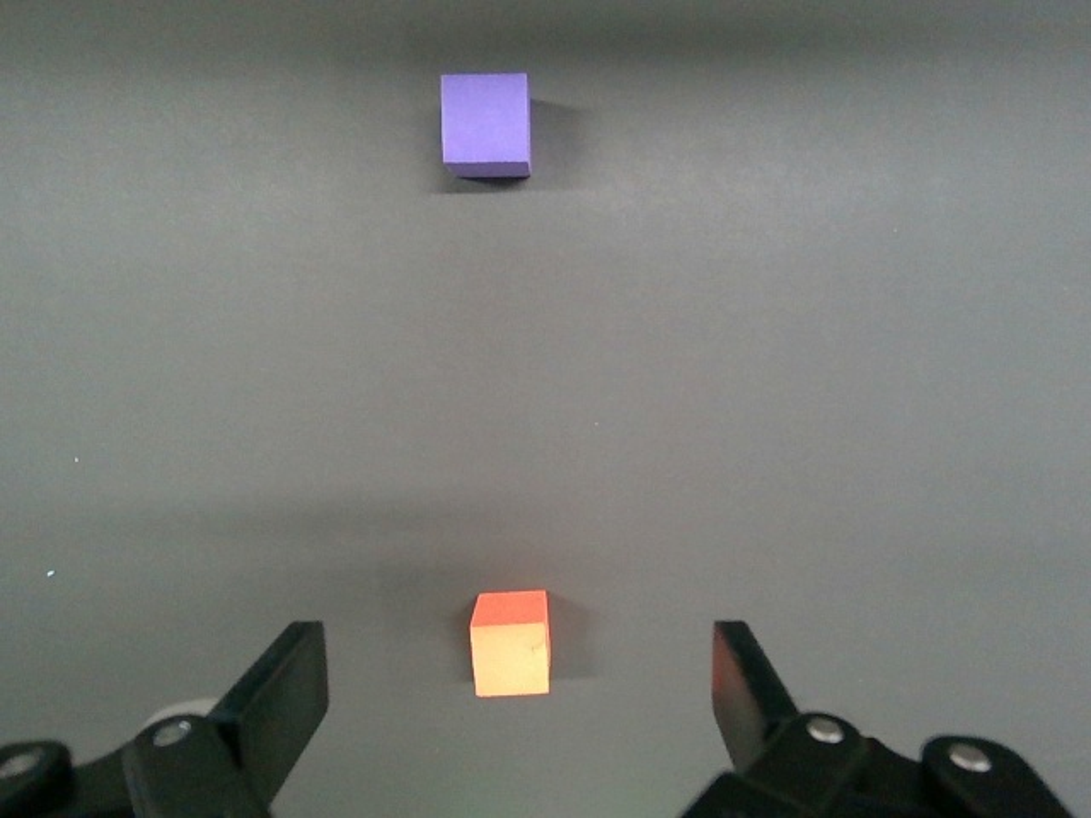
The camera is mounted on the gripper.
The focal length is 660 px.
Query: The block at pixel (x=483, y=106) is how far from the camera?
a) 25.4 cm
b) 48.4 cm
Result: b
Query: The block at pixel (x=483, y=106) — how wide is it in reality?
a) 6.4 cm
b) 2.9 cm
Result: a
